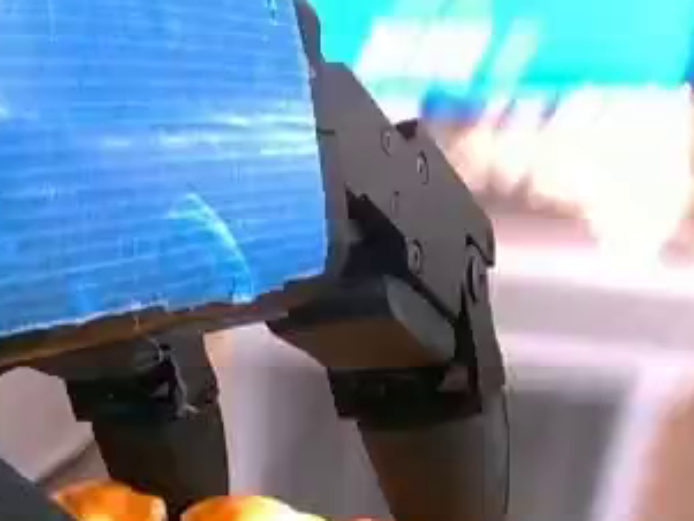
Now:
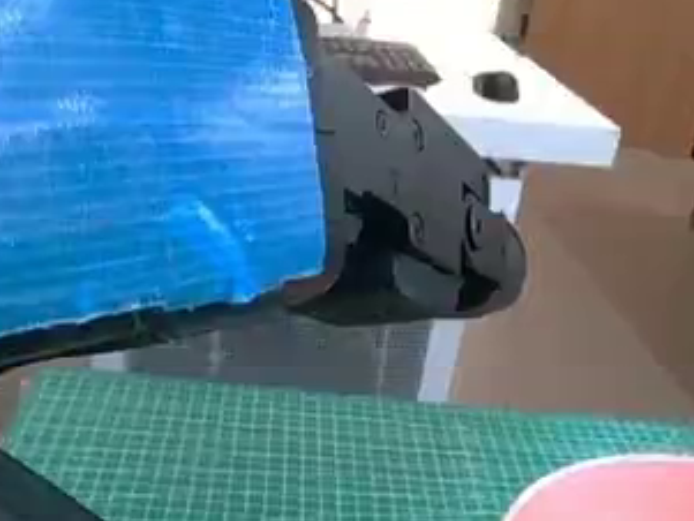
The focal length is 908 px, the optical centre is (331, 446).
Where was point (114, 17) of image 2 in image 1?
on the gripper
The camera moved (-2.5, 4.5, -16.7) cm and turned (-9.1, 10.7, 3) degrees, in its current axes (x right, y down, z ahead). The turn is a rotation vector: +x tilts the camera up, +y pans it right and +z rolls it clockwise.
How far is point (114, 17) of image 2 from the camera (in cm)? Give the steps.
Match in image 1: it moves with the camera, so can't triangulate
Depth by eye ≈ 6.9 cm
